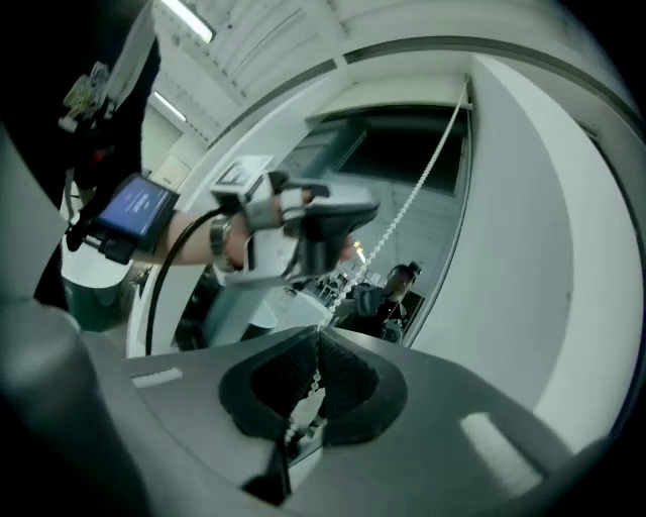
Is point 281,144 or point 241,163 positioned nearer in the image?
point 241,163

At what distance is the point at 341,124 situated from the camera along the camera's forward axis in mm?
1075

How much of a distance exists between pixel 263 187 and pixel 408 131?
1.23 m

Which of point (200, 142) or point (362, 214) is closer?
point (362, 214)

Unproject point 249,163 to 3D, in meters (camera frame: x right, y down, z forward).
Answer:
(-0.081, -0.103, 0.150)

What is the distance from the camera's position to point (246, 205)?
133mm

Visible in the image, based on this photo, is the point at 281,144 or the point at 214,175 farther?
the point at 281,144

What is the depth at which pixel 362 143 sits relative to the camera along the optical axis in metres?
0.99

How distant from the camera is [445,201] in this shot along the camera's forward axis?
151.6 centimetres

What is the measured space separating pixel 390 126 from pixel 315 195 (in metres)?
1.23

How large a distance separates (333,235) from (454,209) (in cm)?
220.0

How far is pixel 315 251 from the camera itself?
0.17m

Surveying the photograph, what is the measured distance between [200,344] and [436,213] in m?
2.78

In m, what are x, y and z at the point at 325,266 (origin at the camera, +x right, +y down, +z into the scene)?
(0.005, 0.015, 0.177)

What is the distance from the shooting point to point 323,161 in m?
0.86

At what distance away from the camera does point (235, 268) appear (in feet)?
0.51

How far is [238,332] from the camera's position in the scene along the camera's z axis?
821 millimetres

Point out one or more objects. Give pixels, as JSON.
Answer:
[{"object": "bead chain", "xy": [403, 208]}]
